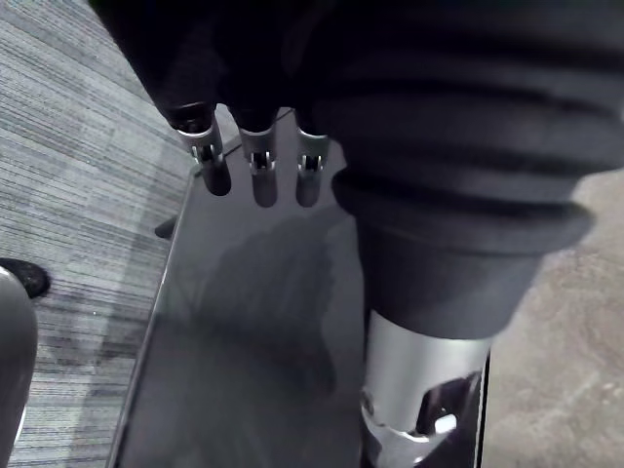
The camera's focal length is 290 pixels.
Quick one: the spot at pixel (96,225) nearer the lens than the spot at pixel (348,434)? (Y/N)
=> N
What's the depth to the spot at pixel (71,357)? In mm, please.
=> 523 millimeters
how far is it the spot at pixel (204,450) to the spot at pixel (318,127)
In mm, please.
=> 246 millimeters
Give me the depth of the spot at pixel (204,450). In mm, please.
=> 214 millimeters
